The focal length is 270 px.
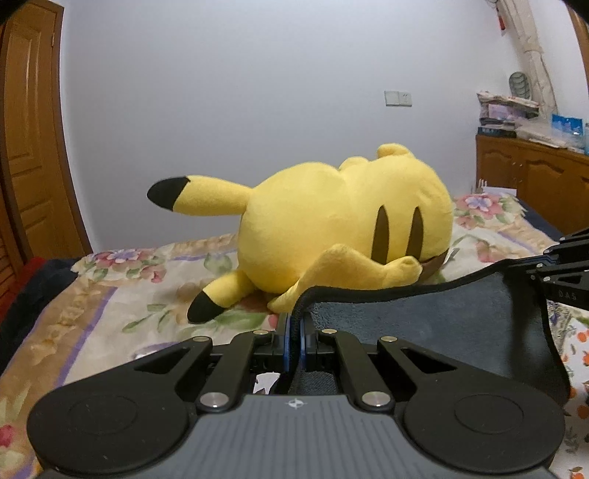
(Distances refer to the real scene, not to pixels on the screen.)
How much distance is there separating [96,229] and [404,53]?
2187 mm

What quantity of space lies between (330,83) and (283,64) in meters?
0.276

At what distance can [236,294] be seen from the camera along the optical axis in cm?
47.4

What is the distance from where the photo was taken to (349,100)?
131.1 centimetres

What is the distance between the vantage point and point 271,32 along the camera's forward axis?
3.619 feet

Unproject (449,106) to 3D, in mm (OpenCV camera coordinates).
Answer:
(964, -938, 1348)

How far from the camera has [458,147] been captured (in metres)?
1.464

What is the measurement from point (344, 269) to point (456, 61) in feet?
6.032

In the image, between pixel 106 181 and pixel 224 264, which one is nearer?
pixel 224 264

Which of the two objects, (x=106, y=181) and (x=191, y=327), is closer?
(x=191, y=327)

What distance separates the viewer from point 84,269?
579mm

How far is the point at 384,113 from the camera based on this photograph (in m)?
1.356

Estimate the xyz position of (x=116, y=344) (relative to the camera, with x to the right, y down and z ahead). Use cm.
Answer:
(-31.1, 15.4, 37.9)

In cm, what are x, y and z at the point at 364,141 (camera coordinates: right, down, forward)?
(37.7, -63.4, 141.6)

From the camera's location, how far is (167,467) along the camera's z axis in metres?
0.035

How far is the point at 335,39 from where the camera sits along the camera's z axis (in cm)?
115.4

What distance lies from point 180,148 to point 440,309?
147.4 cm

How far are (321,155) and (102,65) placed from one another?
1456 millimetres

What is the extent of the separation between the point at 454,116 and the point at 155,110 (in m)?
1.789

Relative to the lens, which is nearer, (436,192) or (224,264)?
(436,192)

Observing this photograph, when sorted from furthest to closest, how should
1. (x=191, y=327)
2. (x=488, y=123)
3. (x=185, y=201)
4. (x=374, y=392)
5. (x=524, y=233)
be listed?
(x=488, y=123)
(x=524, y=233)
(x=191, y=327)
(x=185, y=201)
(x=374, y=392)

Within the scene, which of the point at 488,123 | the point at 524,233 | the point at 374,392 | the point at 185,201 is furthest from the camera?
the point at 488,123

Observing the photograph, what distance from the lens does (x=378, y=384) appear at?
6.5cm
